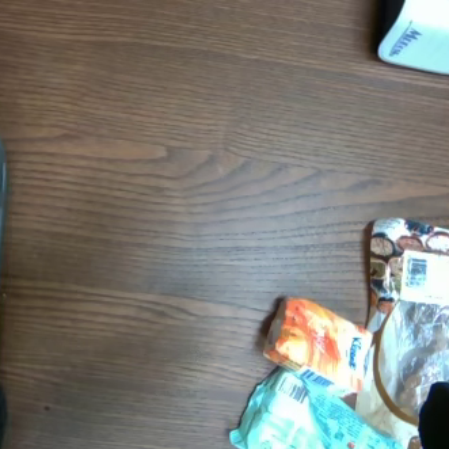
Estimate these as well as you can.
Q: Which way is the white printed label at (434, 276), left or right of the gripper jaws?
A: Right
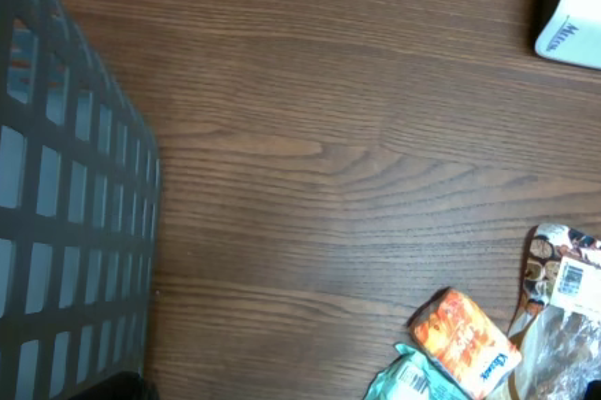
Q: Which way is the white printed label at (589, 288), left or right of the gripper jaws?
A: Right
